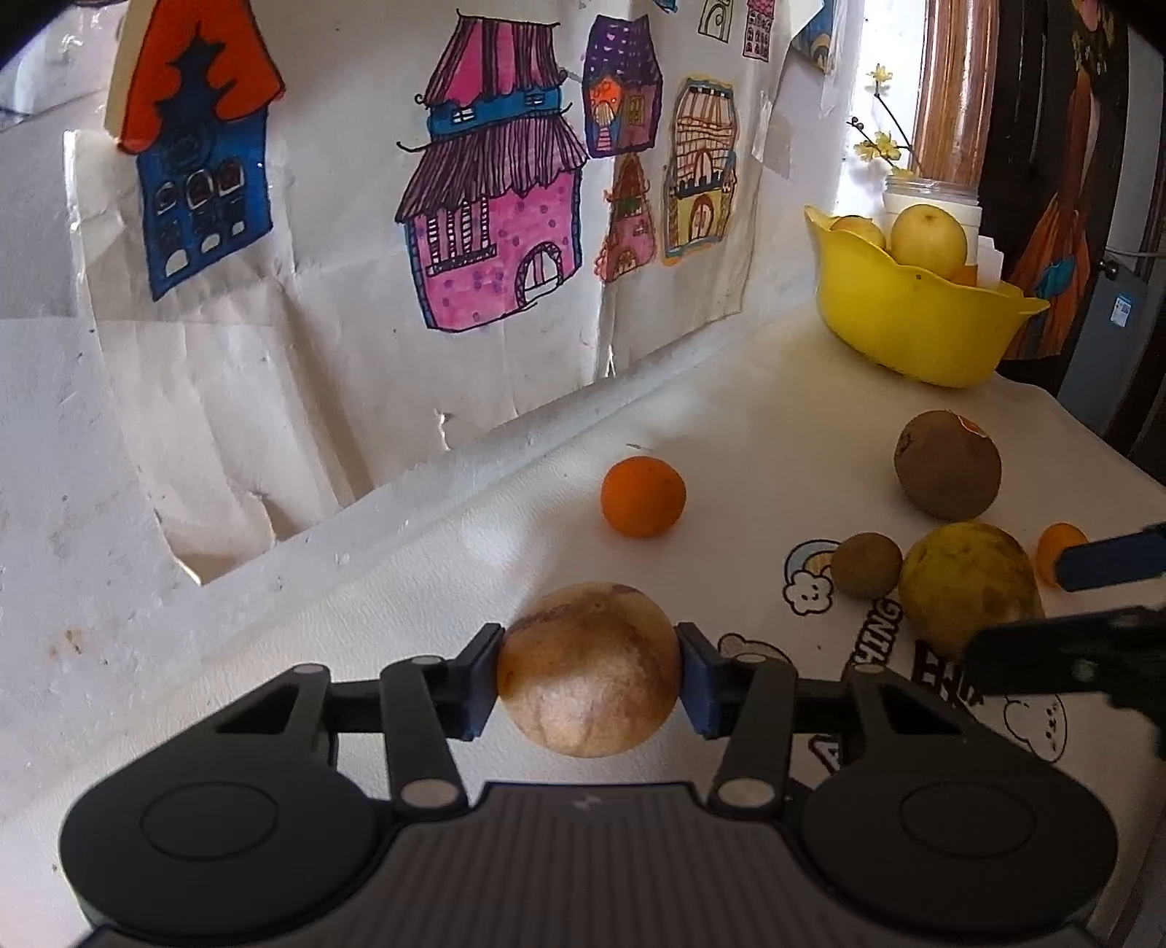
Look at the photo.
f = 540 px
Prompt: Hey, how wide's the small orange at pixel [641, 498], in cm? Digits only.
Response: 3.4

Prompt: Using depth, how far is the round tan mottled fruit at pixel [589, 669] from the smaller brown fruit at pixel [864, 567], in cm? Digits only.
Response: 12.8

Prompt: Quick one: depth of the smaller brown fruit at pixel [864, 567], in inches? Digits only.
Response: 7.4

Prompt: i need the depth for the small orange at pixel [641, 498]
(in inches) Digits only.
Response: 8.1

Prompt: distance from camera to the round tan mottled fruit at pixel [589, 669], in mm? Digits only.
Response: 121

